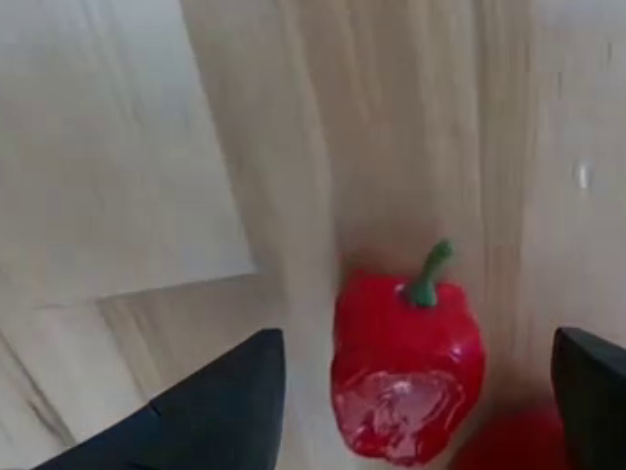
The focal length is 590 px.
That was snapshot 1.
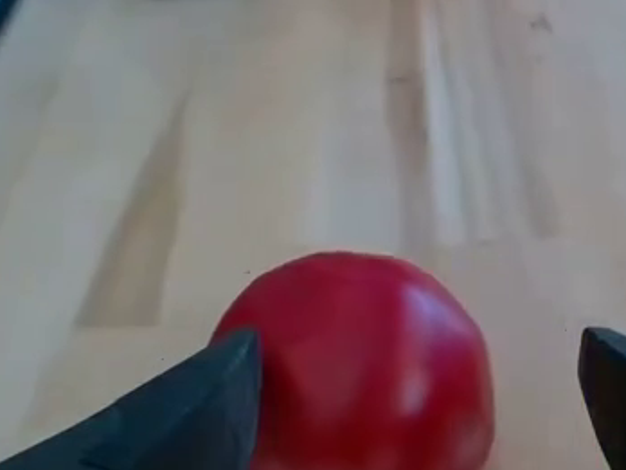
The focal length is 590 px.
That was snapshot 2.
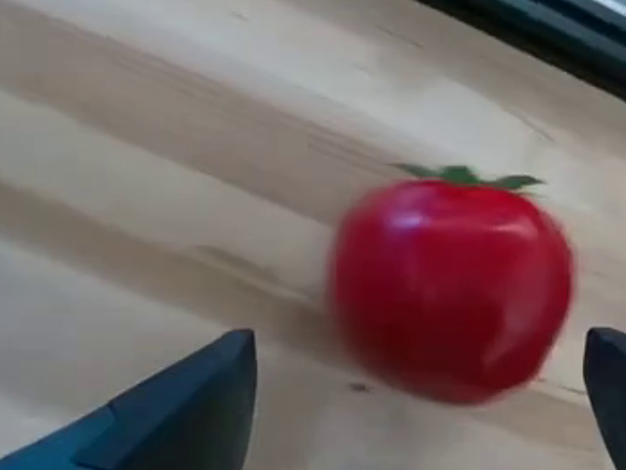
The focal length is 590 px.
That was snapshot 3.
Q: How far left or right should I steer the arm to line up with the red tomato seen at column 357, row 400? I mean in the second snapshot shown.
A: 1.4 cm left
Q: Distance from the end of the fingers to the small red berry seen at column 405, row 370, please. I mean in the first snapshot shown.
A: ~0.9 cm
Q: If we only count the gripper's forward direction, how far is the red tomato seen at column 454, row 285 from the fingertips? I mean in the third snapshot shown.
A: ~4.5 cm
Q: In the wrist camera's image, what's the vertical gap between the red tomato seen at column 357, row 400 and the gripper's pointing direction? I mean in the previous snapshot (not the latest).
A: 0.7 cm down
